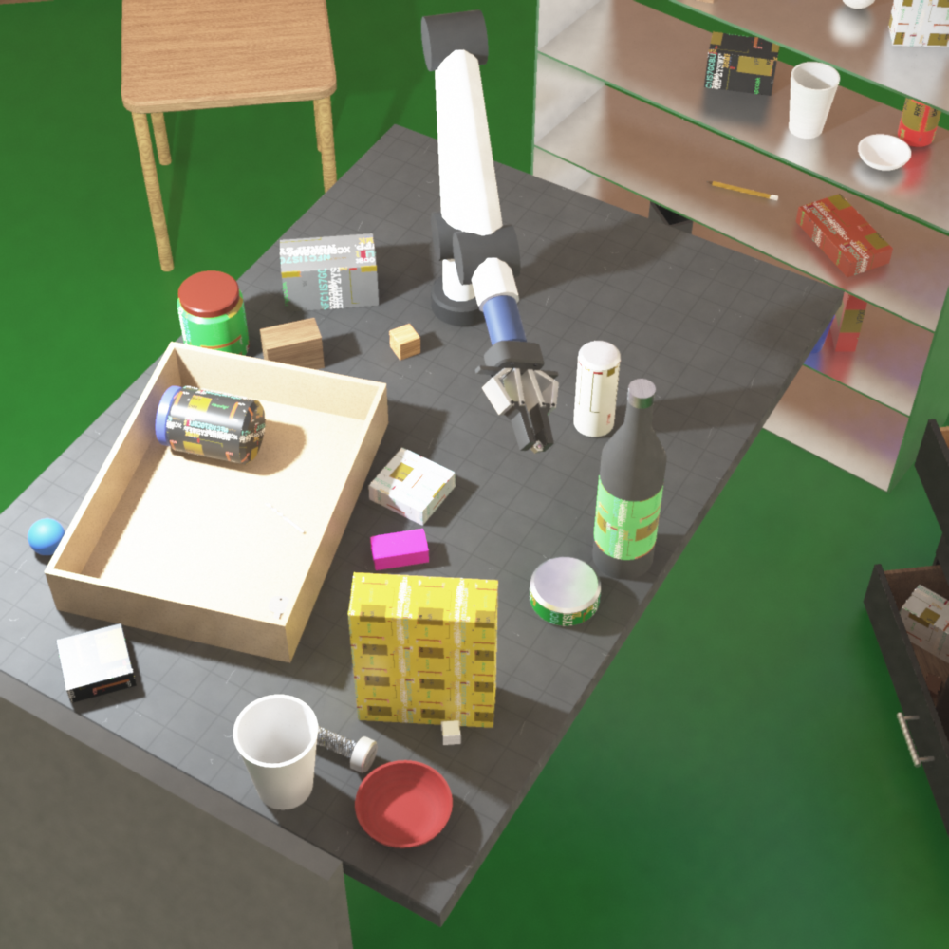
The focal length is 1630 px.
> Looking at this photo, what's the depth of the bottle seen at (x=630, y=490)?
1.89 m
> How far away does the block seen at (x=405, y=342) sit from the point where this was shot?
2.24 m
> Now find how far the bottle seen at (x=630, y=490) is from the block seen at (x=405, y=342).
0.49 m
> How much distance separates the camera from the can seen at (x=596, y=388)?
2.09 m
> Okay, how far behind the surface at (x=290, y=515) does the surface at (x=697, y=545) sit?
1.08 m
> Depth reading at the surface at (x=689, y=313)?
2.33 m
> Depth to the surface at (x=825, y=393), please.
3.41 m
